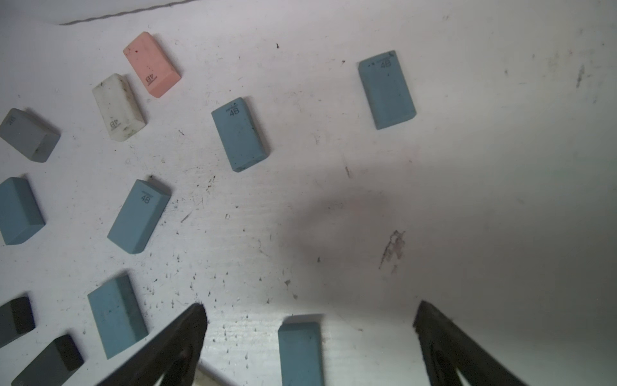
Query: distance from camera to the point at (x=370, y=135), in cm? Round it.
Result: Approximately 15 centimeters.
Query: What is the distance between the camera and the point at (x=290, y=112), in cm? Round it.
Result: The depth is 16 centimeters.
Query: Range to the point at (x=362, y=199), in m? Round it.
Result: Somewhere near 0.15 meters.
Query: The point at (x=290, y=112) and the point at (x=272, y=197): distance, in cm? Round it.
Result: The distance is about 6 centimeters.
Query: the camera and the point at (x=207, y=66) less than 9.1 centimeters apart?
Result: nope
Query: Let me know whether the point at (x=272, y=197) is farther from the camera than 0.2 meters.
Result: nope
